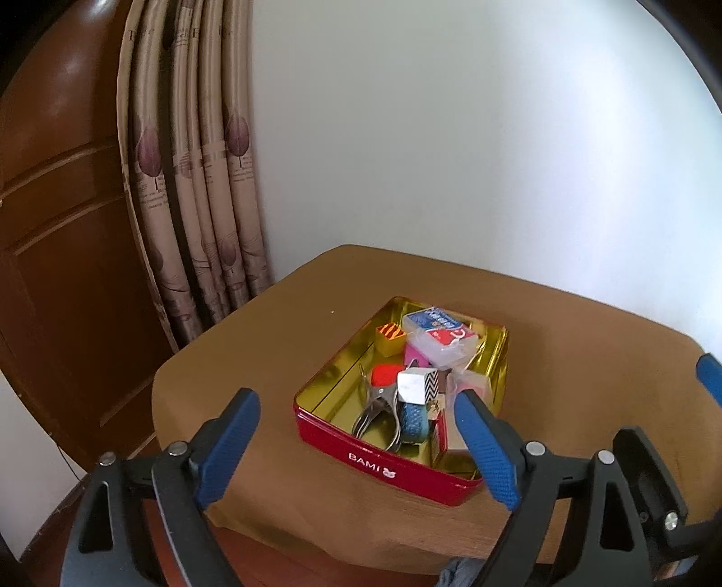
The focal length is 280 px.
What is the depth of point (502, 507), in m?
0.177
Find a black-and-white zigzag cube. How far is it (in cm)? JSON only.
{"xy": [419, 384], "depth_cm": 25.2}
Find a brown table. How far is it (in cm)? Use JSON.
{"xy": [270, 342], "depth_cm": 39.6}
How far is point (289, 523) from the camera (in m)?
0.199
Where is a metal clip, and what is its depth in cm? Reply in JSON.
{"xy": [377, 411], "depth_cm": 27.3}
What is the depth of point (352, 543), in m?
0.180
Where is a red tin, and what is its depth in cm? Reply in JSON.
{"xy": [387, 465], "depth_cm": 19.7}
